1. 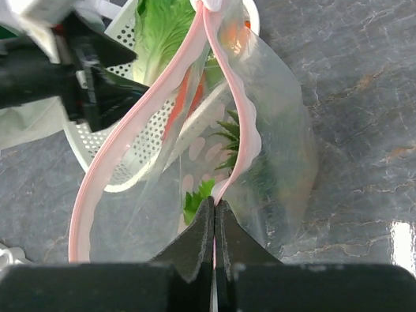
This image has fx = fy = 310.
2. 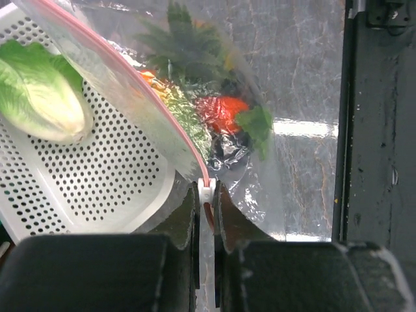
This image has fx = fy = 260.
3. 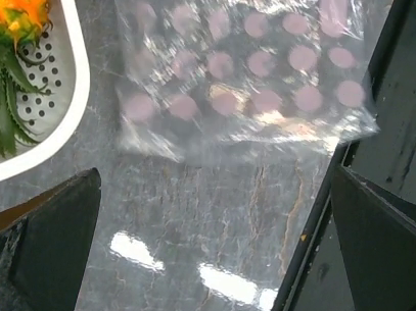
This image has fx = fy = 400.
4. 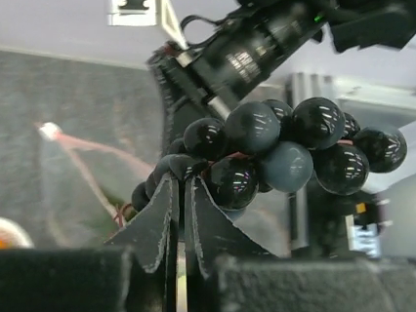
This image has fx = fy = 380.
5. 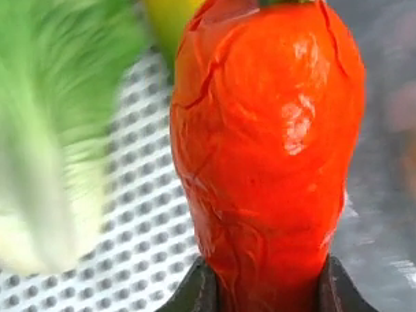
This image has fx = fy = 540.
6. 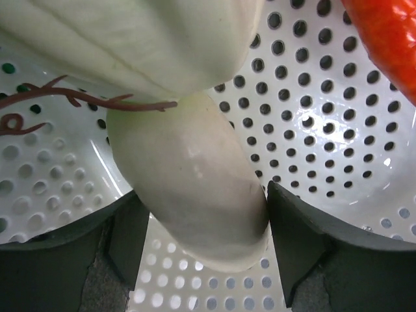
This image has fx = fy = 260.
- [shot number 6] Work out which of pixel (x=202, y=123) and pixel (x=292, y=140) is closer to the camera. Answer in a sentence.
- Pixel (x=202, y=123) is closer.
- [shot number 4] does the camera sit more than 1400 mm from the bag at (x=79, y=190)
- No
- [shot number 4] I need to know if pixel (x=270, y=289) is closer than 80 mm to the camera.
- Yes
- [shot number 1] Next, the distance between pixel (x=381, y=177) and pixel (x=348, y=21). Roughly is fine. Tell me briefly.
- About 215 mm apart.
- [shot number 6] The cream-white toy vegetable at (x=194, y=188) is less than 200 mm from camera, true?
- Yes
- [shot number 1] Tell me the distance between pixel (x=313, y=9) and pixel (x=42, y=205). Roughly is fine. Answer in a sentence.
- They're about 656 mm apart.
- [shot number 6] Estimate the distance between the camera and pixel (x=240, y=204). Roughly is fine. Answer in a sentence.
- It's about 110 mm away.
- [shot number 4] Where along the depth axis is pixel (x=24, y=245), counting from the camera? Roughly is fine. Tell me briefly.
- 502 mm from the camera.
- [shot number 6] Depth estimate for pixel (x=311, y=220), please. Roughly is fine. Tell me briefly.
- Looks like 90 mm.
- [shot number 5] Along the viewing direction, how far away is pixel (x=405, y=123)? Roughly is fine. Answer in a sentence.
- That's 342 mm.
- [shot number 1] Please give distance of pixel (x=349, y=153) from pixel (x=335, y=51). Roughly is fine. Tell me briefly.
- Roughly 143 mm in a straight line.
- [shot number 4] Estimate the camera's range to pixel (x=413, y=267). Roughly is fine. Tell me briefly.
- 37 mm from the camera.
